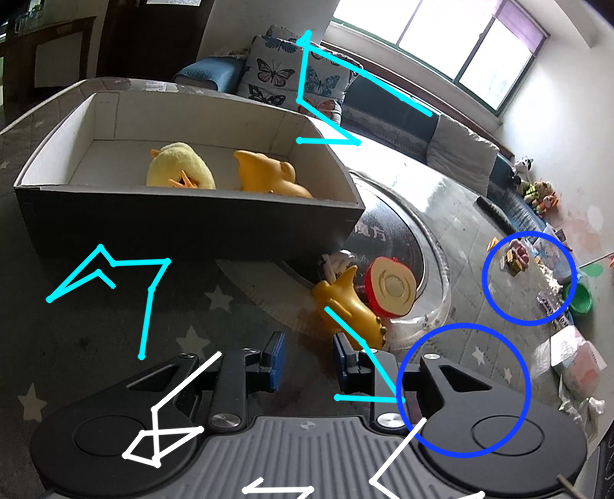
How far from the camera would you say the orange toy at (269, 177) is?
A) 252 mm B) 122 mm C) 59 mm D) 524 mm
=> A)
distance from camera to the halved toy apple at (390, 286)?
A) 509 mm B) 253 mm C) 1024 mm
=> B)
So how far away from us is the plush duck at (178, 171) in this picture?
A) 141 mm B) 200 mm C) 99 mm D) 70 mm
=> B)
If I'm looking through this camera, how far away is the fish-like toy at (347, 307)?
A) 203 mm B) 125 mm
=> A)
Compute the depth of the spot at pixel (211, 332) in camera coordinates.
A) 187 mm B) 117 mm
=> A)
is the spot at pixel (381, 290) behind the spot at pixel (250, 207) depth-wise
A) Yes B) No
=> A)
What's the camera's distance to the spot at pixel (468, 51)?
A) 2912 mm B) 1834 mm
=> B)
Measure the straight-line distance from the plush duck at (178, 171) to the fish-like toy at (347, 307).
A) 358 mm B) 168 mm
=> B)
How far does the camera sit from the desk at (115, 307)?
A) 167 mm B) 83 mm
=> A)
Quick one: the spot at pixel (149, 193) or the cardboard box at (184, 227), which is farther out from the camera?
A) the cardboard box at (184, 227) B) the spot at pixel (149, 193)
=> A)
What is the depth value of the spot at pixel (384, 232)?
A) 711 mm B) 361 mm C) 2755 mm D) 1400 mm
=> B)
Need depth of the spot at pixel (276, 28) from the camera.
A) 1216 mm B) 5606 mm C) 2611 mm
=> A)
